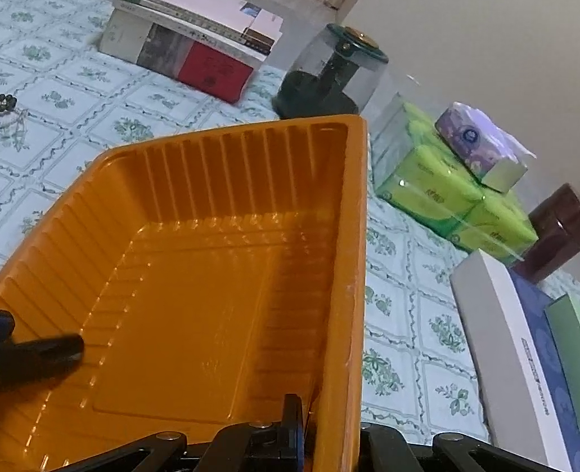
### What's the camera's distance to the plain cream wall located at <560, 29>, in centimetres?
109.8 centimetres

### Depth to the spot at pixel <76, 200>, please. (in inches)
9.3 inches

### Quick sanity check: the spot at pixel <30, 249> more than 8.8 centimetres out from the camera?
Yep

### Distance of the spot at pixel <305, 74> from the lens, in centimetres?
57.9 centimetres

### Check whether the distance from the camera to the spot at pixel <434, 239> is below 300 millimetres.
Nope

